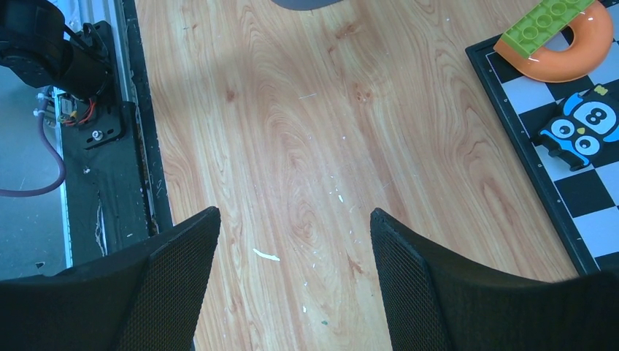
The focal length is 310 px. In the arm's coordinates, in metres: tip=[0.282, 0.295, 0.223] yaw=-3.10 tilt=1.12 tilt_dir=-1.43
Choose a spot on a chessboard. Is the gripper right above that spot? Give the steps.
Chessboard: at (579, 194)
Going straight down, the gripper lands at: (339, 236)
Error right in the picture ≈ 0.222 m
Error up in the picture ≈ 0.034 m
Picture right, in the arm's axes = (cos(yaw), sin(yaw)) = (cos(-3.10), sin(-3.10)) = (-0.999, -0.042)
Picture up, in the arm's axes = (-sin(yaw), cos(yaw)) = (0.042, -0.999)
Move = error right × picture right + error up × picture up = 0.222 × (-0.999, -0.042) + 0.034 × (0.042, -0.999) = (-0.220, -0.043) m
Target = tip + move = (0.282, 0.295) + (-0.220, -0.043) = (0.062, 0.252) m
Distance to move = √((-0.220)² + (-0.043)²) = 0.224 m
Lined up (within 0.02 m)? 0.224 ≥ 0.02, so no
